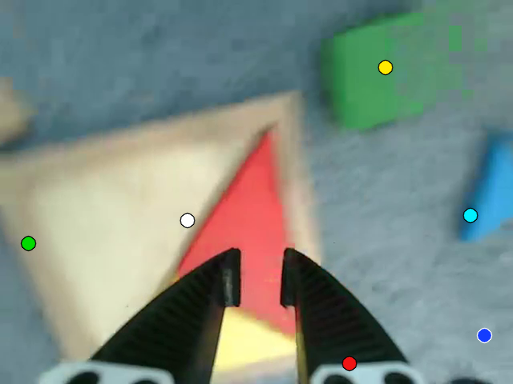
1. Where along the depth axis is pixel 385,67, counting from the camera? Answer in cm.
13.3 cm
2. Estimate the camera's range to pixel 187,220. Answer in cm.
15.5 cm
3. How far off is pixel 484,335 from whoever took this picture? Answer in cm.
18.1 cm
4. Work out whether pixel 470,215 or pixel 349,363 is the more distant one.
pixel 470,215
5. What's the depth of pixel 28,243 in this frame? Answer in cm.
15.2 cm
